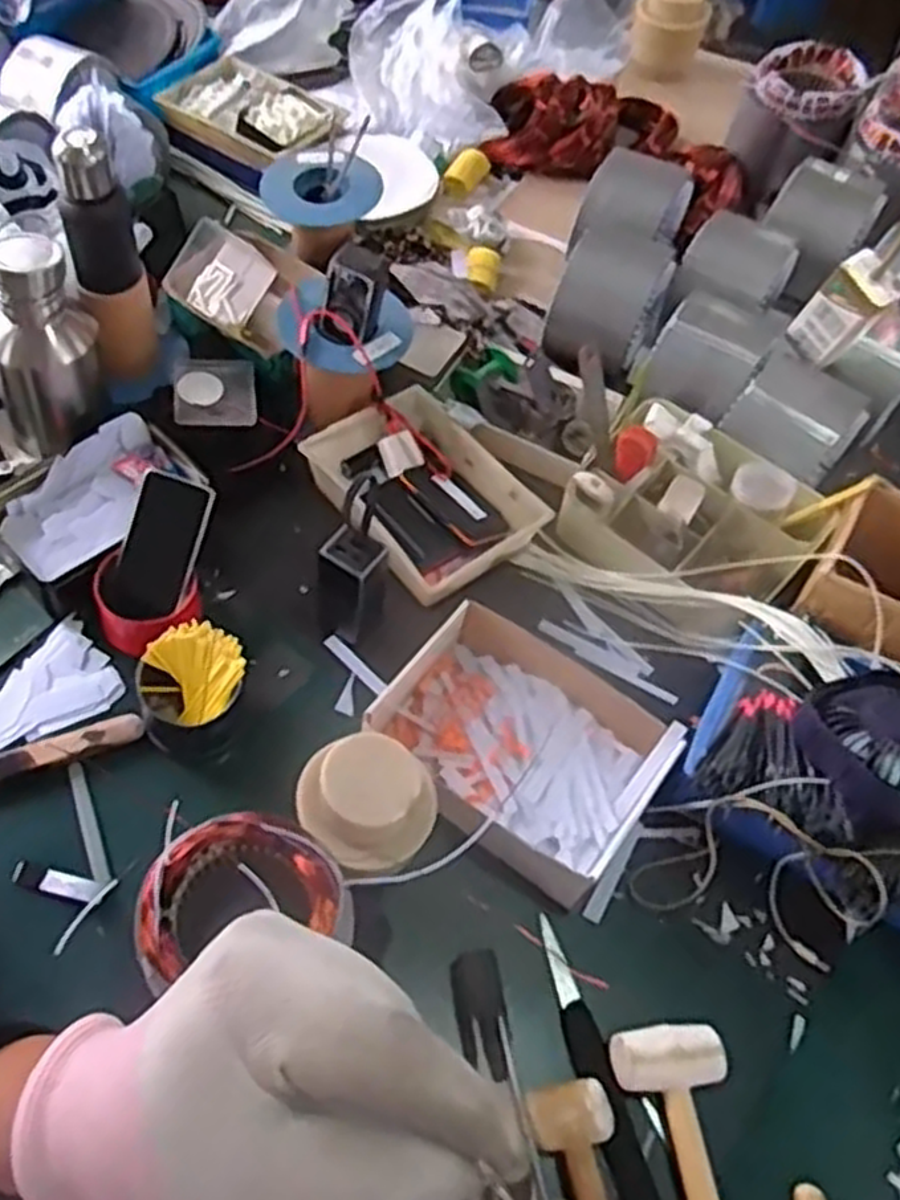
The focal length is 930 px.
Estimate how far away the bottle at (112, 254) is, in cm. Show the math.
Edges: (76, 128), (136, 379)
Real size: about 28.7 cm
Size in the image = sqrt((136 - 76)^2 + (379 - 128)^2) = 258 px
Depth = focal length * real size / size in the image = 930 * 28.7 / 258 = 103.5 cm
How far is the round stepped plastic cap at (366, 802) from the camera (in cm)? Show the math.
Edges: (295, 801), (438, 801)
Real size: about 11.5 cm
Size in the image = 438 - 295 = 143 px
Depth = focal length * real size / size in the image = 930 * 11.5 / 143 = 74.8 cm
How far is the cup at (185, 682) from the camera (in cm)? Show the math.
Edges: (193, 620), (193, 760)
Real size: about 13.3 cm
Size in the image = 760 - 620 = 140 px
Depth = focal length * real size / size in the image = 930 * 13.3 / 140 = 88.3 cm
